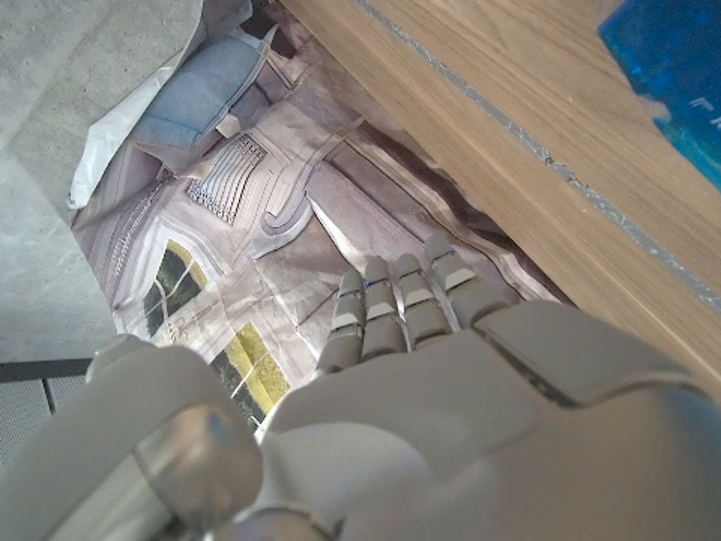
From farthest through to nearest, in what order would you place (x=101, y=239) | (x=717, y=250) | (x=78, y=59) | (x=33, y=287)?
(x=33, y=287), (x=101, y=239), (x=78, y=59), (x=717, y=250)

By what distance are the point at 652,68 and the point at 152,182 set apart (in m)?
0.98

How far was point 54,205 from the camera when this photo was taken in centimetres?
94.6

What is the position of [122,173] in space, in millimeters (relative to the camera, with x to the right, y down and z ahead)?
(-648, -241, 888)

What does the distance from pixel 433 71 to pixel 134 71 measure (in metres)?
0.84

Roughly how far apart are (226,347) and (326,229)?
0.922 feet

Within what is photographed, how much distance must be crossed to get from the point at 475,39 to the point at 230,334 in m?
0.56

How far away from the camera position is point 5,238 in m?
0.93

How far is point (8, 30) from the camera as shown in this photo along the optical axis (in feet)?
2.17

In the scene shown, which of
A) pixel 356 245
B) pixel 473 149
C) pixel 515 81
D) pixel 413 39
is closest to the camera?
pixel 515 81

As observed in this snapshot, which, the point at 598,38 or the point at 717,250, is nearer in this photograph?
the point at 598,38

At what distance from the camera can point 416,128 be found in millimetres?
579

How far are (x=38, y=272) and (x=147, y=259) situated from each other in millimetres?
588

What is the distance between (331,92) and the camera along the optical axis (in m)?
0.70

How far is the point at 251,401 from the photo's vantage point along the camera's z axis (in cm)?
57.2

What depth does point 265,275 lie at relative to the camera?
0.67m

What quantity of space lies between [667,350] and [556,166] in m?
0.23

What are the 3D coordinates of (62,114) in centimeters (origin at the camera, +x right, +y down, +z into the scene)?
(-74.5, -35.6, 81.3)

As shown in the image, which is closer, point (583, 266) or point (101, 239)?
point (583, 266)

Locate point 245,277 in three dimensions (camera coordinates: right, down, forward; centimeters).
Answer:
(-24.0, 1.3, 68.8)

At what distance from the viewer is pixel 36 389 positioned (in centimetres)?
122.8

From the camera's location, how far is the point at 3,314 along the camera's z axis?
108.6 cm

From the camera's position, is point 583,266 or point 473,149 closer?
point 583,266
